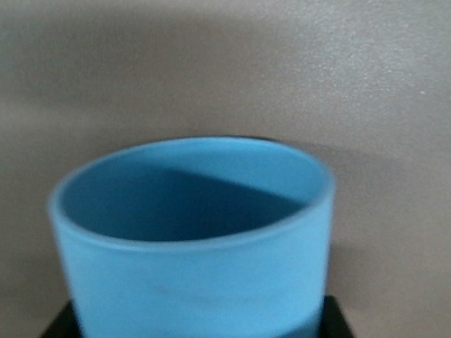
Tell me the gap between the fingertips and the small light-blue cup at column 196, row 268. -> 7 cm.
